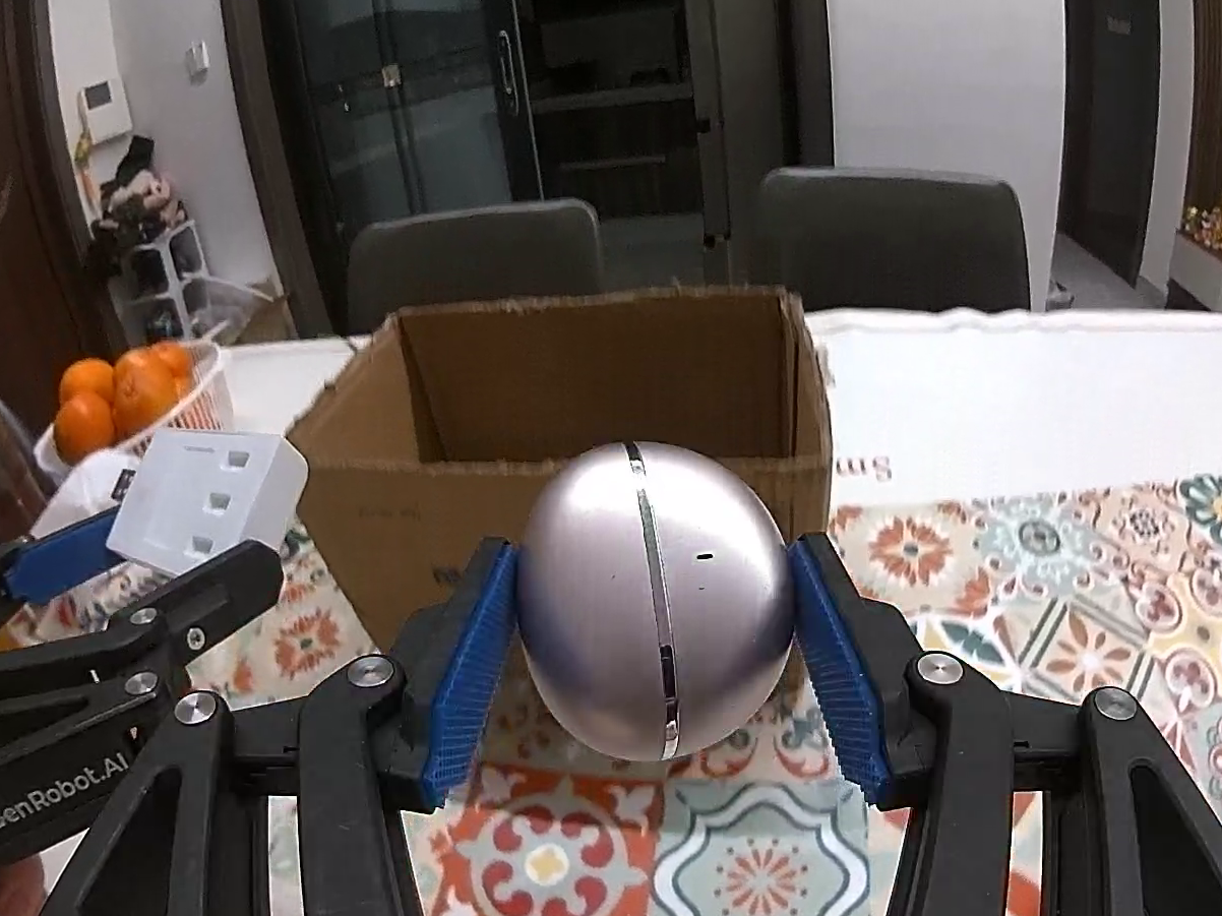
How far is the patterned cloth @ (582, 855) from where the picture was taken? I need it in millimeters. Roughly 214 millimeters.
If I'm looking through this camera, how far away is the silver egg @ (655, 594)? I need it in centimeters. Looks like 9.7 centimeters.
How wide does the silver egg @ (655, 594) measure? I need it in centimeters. roughly 4.7 centimeters
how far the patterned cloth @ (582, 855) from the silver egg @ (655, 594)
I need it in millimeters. Around 206 millimeters, point to point.
